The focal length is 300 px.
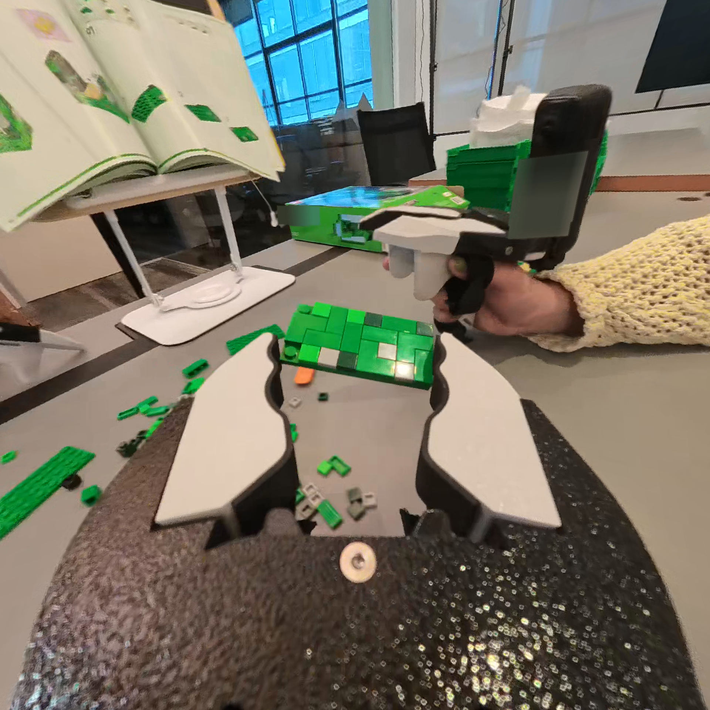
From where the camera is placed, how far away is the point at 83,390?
1.016 ft

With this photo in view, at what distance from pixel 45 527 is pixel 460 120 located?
4.849 m

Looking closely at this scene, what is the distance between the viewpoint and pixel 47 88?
0.251 m

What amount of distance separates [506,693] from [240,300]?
0.467m

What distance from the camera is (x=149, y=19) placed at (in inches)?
12.67

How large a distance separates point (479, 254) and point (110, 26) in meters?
0.425

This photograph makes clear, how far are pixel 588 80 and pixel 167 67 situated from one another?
4.283 meters

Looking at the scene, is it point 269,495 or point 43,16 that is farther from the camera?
point 43,16

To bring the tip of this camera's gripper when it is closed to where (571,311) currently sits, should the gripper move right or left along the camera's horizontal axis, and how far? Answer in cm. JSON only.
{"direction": "right", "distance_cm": 19.3}

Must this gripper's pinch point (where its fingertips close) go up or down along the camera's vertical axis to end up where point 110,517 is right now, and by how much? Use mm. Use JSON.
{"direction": "down", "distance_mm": 41}

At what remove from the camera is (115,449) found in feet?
0.792

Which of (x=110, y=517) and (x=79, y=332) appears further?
(x=79, y=332)

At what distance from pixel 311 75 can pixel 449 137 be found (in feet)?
7.419

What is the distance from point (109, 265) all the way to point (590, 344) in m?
4.070

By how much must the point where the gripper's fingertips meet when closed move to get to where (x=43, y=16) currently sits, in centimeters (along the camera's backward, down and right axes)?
(-11.4, -28.4, -27.1)

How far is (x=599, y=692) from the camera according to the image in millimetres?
38

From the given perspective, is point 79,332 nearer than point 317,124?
Yes

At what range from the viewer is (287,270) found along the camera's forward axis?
537 mm

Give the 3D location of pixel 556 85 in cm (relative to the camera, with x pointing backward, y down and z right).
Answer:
(-304.2, -275.5, 205.6)

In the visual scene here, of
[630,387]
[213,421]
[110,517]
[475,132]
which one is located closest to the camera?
[110,517]

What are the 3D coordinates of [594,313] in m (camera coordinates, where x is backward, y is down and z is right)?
(-0.251, -0.035, 0.202)

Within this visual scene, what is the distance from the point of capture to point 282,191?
377.8 centimetres

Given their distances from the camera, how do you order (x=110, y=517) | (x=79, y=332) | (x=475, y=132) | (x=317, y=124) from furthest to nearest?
(x=317, y=124), (x=475, y=132), (x=79, y=332), (x=110, y=517)

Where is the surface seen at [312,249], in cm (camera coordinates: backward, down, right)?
(-62.5, -22.2, -8.9)

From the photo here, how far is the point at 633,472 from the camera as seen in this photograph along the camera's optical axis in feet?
0.598

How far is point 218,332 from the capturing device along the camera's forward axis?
0.380 metres

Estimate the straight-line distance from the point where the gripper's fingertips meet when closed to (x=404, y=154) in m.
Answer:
1.851
